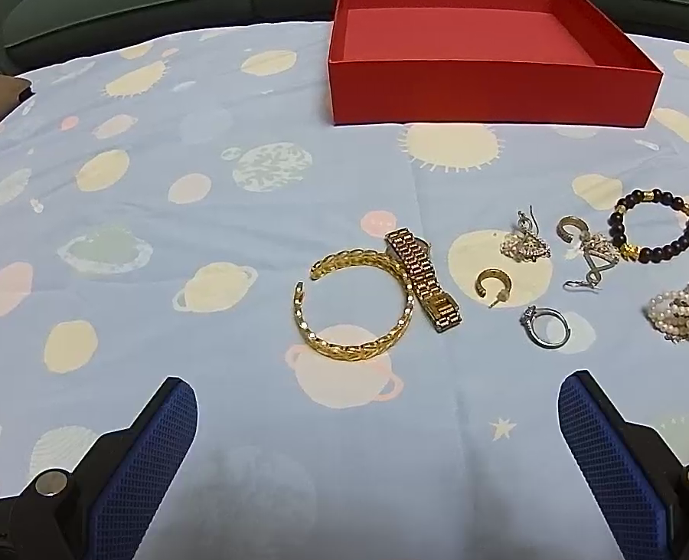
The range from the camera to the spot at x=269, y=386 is 20cm.
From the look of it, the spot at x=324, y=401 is 20cm from the camera.
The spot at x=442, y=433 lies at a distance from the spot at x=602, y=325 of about 9cm.
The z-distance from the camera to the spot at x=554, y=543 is 15cm.
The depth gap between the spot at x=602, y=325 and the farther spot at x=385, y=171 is 8cm.
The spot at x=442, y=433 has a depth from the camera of 18cm.
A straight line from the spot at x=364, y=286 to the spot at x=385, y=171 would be 9cm long.
